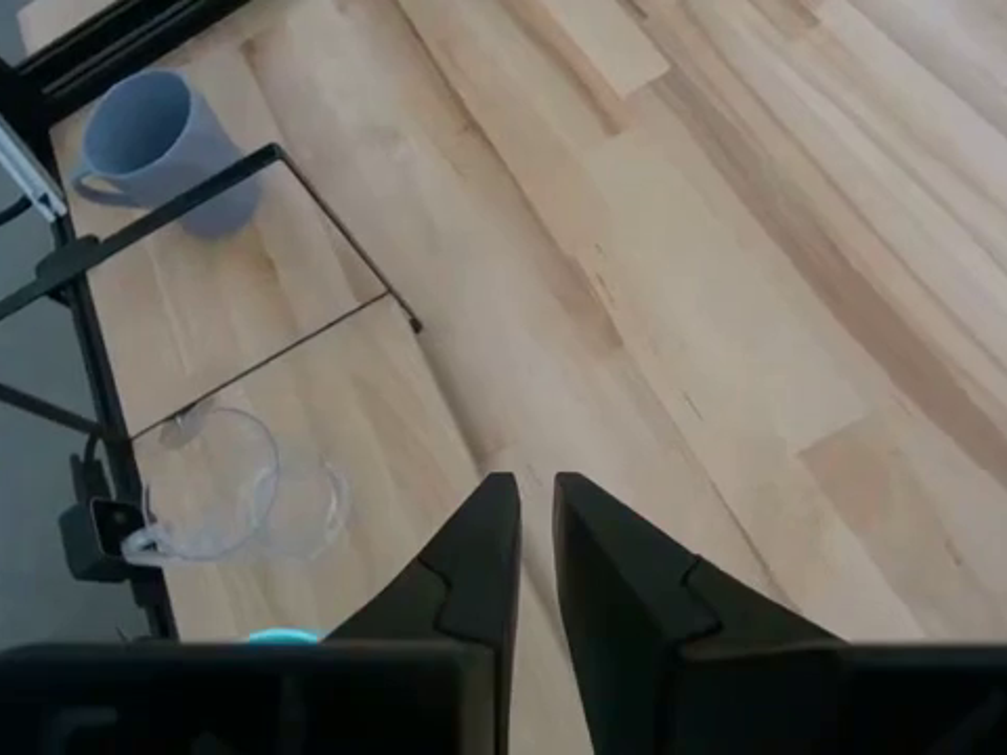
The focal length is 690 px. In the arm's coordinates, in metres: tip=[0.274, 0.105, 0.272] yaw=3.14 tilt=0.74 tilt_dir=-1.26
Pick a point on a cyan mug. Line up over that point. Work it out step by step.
Cyan mug: at (183, 154)
Going straight down, the gripper lands at: (645, 585)
Gap right in the picture ≈ -0.278 m
Gap up in the picture ≈ 0.277 m
Picture right, in the arm's axes = (cos(yaw), sin(yaw)) = (cos(3.14), sin(3.14)) = (-1.000, 0.002)
Picture up, in the arm's axes = (-sin(yaw), cos(yaw)) = (-0.002, -1.000)
Move = gap right · picture right + gap up · picture up = -0.278 · (-1.000, 0.002) + 0.277 · (-0.002, -1.000) = (0.277, -0.278) m
New position = tip + move = (0.274, 0.105) + (0.277, -0.278) = (0.551, -0.173) m
Distance to move = √(0.277² + (-0.278)²) = 0.392 m
Lined up before moving (within 0.02 m)? 0.392 ≥ 0.02, so no
